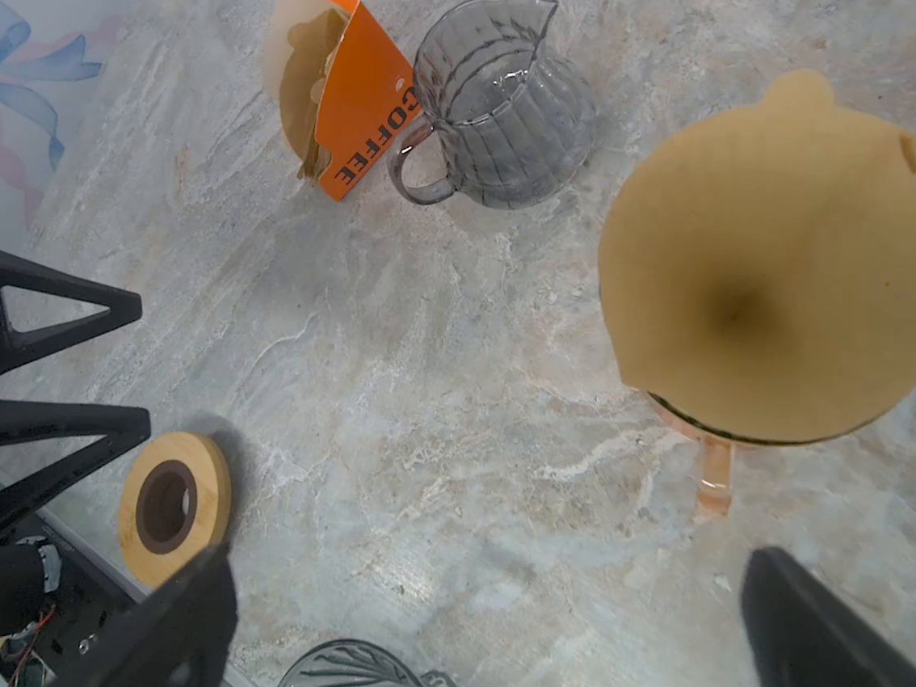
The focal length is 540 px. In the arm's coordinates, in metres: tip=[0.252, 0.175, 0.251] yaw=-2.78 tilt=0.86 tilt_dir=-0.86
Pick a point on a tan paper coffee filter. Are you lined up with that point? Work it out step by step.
Tan paper coffee filter: pixel (777, 269)
Where the gripper would land if lowered straight down: (641, 496)
Error right in the image ≈ 0.070 m
Error up in the image ≈ 0.081 m
Image right, in the arm's axes = (cos(yaw), sin(yaw)) = (cos(-2.78), sin(-2.78)) = (-0.935, -0.354)
Image up, in the arm's axes = (-sin(yaw), cos(yaw)) = (0.354, -0.935)
Move = error right × image right + error up × image up = 0.070 × (-0.935, -0.354) + 0.081 × (0.354, -0.935) = (-0.037, -0.101) m
Goal = tip + move = (0.252, 0.175) + (-0.037, -0.101) = (0.215, 0.074) m
Distance to move = √((-0.037)² + (-0.101)²) = 0.108 m
Lined up (within 0.02 m)? 0.108 ≥ 0.02, so no
